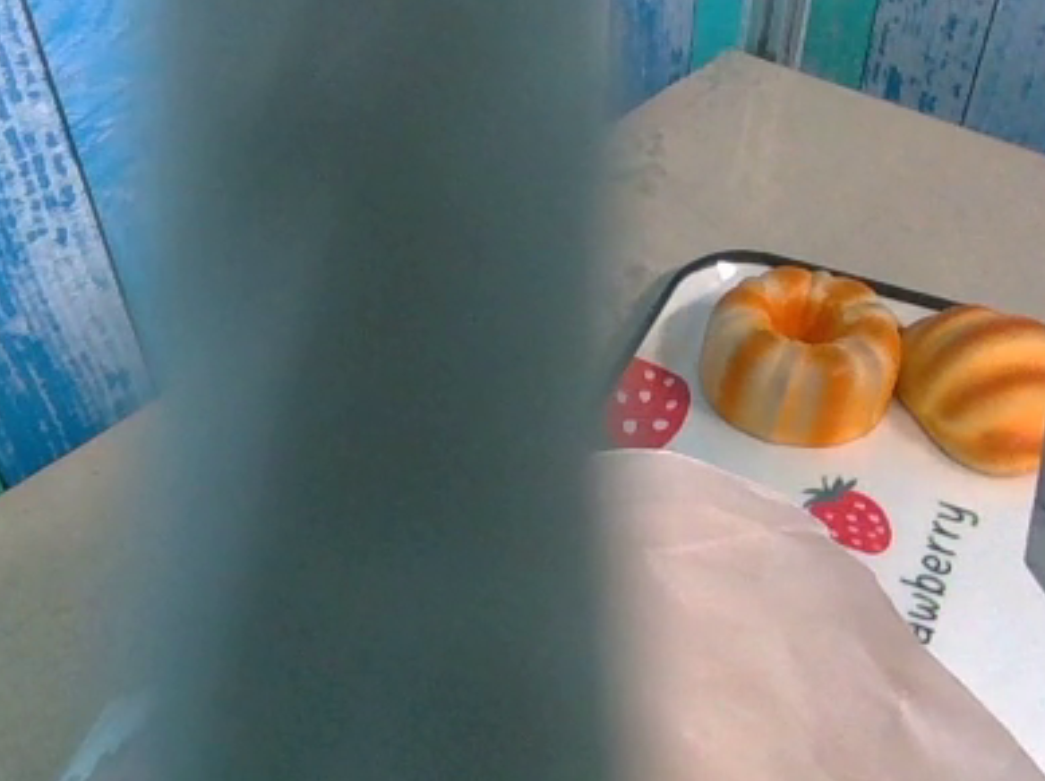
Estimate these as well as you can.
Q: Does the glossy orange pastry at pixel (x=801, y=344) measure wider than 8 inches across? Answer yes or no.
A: no
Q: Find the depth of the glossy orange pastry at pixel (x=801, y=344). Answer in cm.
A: It's roughly 47.3 centimeters from the lens.
